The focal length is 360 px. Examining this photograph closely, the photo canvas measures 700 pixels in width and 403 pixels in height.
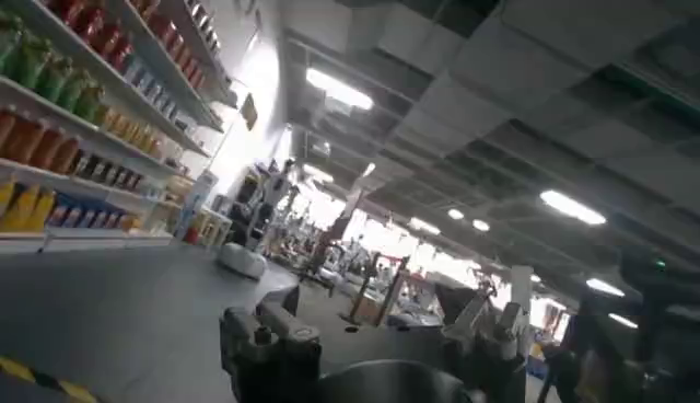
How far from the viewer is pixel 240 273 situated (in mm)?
5282

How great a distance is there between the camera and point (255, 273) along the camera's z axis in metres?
5.441

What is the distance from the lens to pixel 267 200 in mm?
5224
